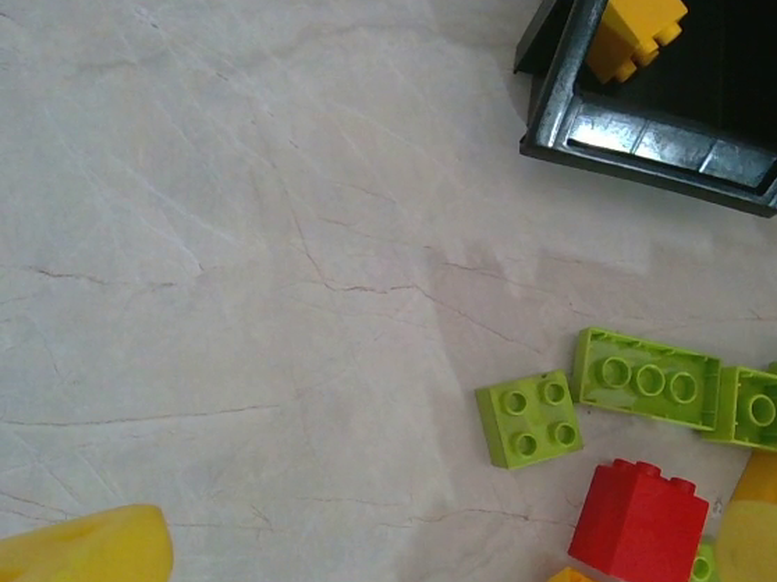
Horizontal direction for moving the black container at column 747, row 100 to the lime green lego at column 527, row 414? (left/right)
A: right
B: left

B: left

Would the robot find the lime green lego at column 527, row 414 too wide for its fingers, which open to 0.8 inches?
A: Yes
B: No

A: Yes

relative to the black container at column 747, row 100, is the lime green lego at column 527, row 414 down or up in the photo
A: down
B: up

A: down

